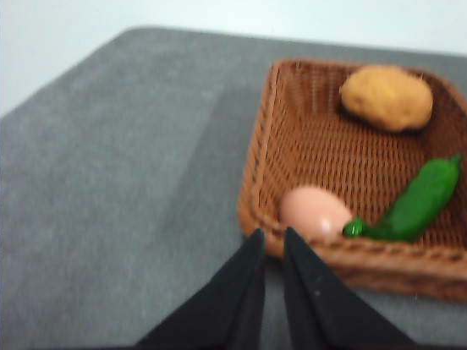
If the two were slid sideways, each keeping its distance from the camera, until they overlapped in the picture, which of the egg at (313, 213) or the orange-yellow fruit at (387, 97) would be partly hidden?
The orange-yellow fruit
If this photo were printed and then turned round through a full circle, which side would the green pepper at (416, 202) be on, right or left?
Right
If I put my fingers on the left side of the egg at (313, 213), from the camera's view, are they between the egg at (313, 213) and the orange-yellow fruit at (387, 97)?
No
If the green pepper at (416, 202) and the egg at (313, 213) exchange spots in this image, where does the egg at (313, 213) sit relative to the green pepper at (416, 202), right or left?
Right
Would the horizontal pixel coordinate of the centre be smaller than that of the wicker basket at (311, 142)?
Yes
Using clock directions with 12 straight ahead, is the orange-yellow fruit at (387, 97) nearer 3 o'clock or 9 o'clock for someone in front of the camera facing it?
9 o'clock
